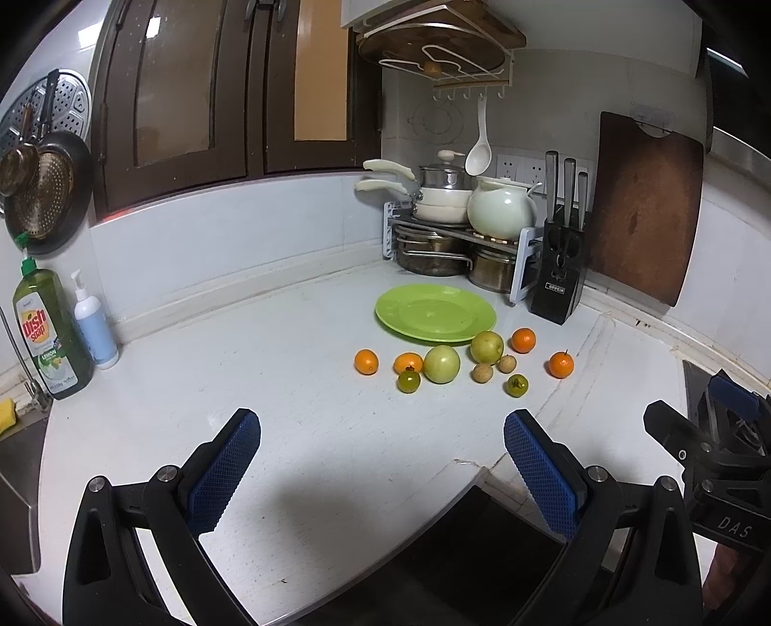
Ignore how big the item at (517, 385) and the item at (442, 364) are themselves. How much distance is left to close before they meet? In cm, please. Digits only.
6.7
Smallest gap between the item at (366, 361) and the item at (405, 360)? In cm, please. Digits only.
2.2
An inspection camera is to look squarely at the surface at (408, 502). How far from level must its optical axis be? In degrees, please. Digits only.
90
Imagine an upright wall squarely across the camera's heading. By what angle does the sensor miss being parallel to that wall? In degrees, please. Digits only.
28
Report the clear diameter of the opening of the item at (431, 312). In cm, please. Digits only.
19.5
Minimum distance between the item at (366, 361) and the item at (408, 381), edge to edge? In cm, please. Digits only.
3.9
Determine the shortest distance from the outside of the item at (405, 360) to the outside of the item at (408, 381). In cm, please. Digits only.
1.2
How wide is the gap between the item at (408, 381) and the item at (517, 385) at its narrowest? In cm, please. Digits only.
11.4
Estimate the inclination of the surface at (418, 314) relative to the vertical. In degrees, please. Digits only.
88
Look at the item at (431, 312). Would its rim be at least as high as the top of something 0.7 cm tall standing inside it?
yep
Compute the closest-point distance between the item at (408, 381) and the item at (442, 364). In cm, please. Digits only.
1.4
